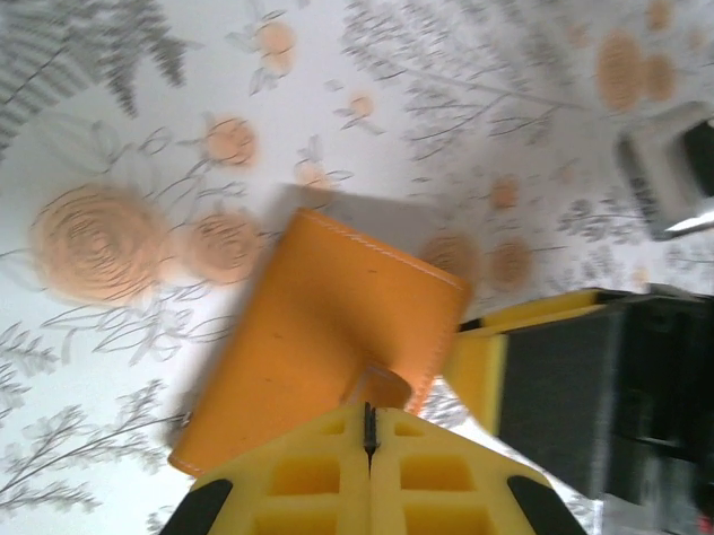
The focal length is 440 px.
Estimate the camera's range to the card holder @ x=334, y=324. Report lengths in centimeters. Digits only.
16
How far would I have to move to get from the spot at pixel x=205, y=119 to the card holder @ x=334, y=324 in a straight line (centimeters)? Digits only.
9
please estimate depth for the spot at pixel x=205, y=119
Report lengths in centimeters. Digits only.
16
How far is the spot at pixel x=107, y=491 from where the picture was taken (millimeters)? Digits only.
156
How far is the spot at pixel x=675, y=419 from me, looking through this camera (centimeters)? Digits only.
13
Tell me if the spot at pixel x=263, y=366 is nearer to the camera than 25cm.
yes
